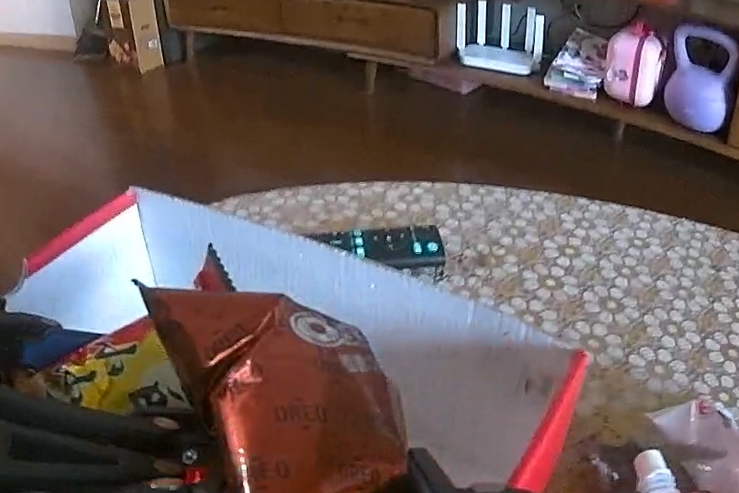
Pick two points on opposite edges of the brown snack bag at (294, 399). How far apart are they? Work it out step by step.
Actual size ≈ 3.6 cm
Edge pixels: (216, 427), (380, 369)
Size in pixels = sqrt((380 - 216)^2 + (427 - 369)^2) = 174 px
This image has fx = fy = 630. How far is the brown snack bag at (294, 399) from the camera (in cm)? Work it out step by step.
Depth = focal length * actual size / size in pixels = 630 * 3.6 / 174 = 13.0 cm
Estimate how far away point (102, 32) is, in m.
2.537
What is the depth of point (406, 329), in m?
0.295
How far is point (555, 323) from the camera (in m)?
0.409
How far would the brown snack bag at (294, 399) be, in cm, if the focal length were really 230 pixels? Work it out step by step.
Depth = focal length * actual size / size in pixels = 230 * 3.6 / 174 = 4.8 cm
